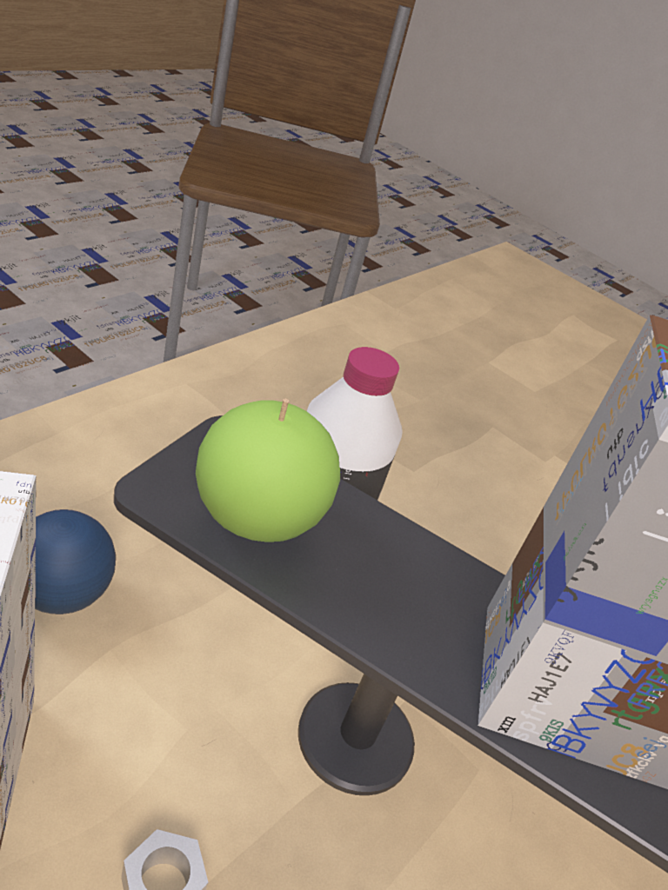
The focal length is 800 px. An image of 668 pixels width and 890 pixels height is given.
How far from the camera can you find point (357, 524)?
387 millimetres

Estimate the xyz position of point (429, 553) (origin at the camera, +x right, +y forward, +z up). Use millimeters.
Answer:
(45, 384, -52)

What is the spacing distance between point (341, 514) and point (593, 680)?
0.146 meters

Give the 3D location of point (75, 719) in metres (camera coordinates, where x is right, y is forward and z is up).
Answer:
(-0.129, 0.402, -0.137)

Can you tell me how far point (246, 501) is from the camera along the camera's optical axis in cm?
32.8

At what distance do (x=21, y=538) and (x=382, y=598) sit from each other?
152mm

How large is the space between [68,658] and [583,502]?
0.947 ft

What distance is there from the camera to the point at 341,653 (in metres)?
0.331

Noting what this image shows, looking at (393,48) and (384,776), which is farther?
(393,48)

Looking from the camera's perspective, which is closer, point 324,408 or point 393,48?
point 324,408

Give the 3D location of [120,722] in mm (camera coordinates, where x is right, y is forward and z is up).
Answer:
(-108, 407, -140)

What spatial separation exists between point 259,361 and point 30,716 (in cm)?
36.3

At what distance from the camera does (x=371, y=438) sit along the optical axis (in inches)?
18.15

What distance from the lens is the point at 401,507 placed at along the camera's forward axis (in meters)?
0.584

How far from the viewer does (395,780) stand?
1.346 ft

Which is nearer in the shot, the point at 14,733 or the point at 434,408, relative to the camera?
the point at 14,733

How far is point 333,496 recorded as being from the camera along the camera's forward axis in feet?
1.148

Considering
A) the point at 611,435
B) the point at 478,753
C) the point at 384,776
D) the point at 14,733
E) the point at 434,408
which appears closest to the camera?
the point at 611,435

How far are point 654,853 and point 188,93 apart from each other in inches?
147.30

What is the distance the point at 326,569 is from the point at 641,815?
15.6cm

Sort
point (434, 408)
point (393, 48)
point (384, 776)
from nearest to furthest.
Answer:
point (384, 776) → point (434, 408) → point (393, 48)

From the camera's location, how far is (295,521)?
337mm

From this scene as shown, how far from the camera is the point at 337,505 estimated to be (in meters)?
0.394
